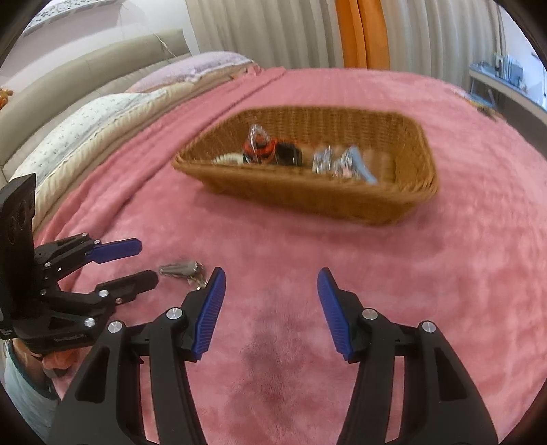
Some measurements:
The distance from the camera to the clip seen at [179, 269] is 18.5 cm.
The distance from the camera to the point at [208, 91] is 74.8 cm.
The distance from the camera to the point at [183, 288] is 17.5 cm.
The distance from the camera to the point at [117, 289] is 12.0 cm.
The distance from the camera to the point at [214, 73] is 77.7 cm.
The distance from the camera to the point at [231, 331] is 14.1 cm.
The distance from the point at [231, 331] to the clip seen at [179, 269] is 8.1 cm.
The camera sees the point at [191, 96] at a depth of 67.4 cm.
